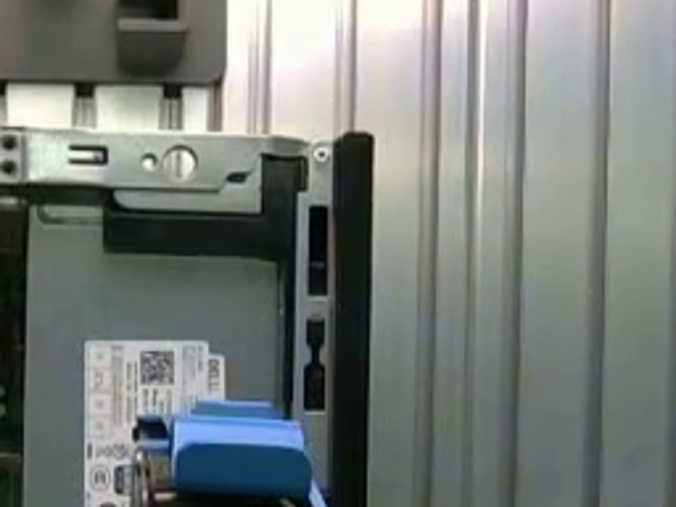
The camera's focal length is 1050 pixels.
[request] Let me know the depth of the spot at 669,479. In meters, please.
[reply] 0.511 meters
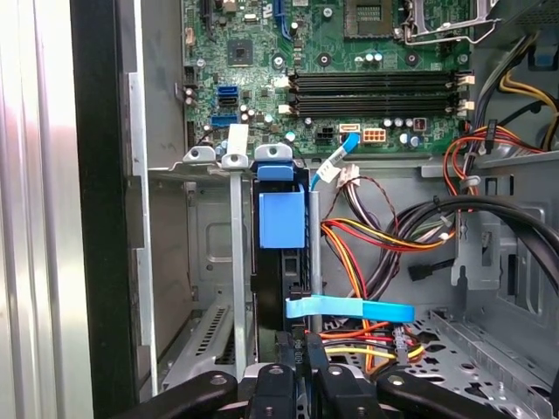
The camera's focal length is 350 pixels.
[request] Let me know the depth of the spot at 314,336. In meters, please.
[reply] 0.149 meters
